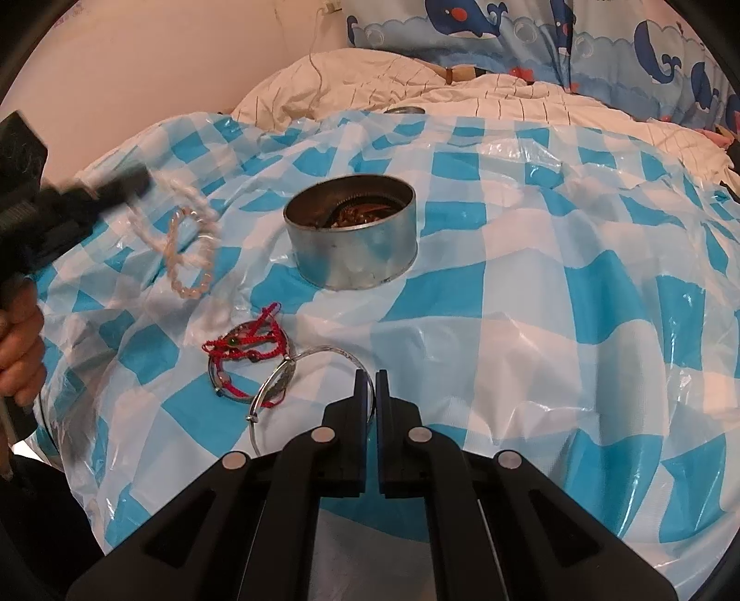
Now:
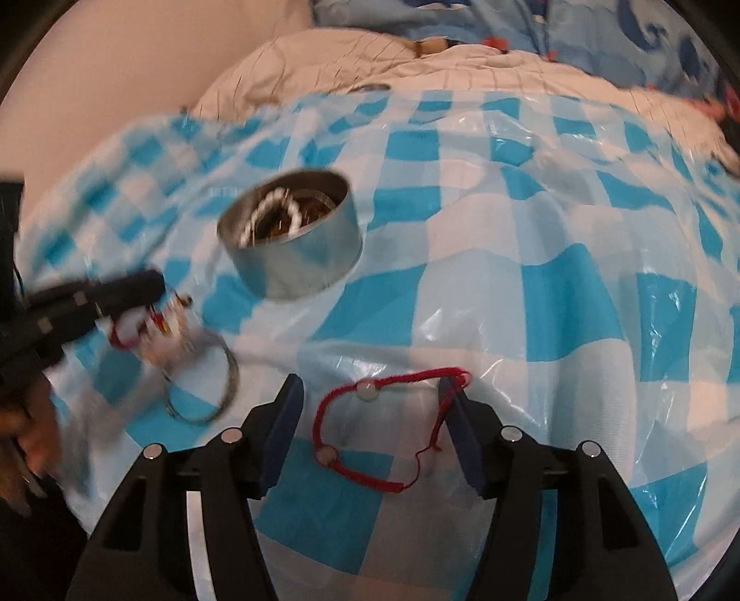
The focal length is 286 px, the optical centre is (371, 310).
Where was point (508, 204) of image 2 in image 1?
[549, 218]
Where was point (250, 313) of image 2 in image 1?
[312, 297]
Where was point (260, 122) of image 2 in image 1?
[299, 133]
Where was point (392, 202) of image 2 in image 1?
[443, 213]
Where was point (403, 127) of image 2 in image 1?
[445, 148]
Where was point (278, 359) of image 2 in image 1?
[348, 339]
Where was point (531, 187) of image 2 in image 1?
[567, 206]
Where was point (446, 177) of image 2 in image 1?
[489, 195]
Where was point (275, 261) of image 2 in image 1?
[344, 250]
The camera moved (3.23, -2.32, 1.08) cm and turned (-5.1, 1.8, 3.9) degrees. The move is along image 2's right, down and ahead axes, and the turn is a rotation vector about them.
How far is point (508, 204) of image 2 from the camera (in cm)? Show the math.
In image 1: (549, 218)
Lens distortion: too large to triangulate
Depth by eye: about 15.7 cm
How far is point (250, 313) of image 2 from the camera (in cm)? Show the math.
In image 1: (312, 297)
Lens distortion: too large to triangulate
Depth by eye: about 17.6 cm
